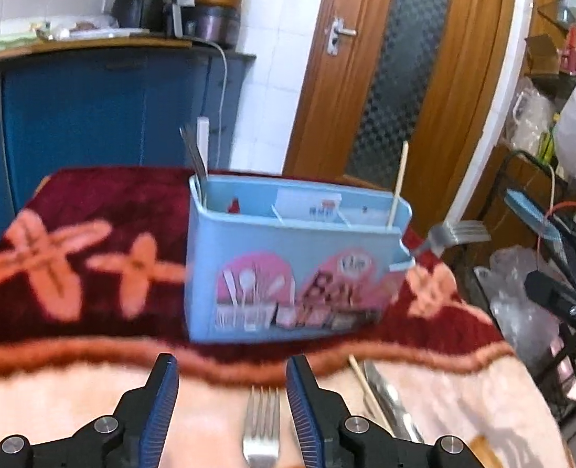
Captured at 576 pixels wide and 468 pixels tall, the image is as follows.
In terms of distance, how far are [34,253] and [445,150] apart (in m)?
1.58

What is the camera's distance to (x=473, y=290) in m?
0.57

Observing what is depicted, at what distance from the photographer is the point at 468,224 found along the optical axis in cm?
26.7

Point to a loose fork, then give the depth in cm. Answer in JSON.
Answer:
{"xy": [262, 438], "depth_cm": 17.1}

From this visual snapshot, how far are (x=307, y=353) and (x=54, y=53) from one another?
0.71 meters

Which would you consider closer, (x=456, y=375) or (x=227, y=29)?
(x=456, y=375)

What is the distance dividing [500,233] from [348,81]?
918 mm

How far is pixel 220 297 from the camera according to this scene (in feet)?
0.69

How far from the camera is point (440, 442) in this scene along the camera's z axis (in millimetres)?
66

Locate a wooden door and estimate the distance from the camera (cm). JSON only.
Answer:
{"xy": [405, 51], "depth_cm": 121.5}

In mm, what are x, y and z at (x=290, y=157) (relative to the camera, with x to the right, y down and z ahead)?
(21, -378, 1570)

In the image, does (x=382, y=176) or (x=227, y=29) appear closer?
(x=227, y=29)

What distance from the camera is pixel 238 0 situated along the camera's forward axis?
3.932 ft

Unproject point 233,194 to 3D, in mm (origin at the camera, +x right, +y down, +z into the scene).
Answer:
(-40, -30, 238)

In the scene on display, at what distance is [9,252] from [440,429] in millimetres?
429

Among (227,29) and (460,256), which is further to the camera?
(227,29)

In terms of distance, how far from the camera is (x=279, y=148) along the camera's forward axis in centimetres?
163.2

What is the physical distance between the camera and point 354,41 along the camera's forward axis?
1222mm

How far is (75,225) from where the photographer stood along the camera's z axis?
0.30 m
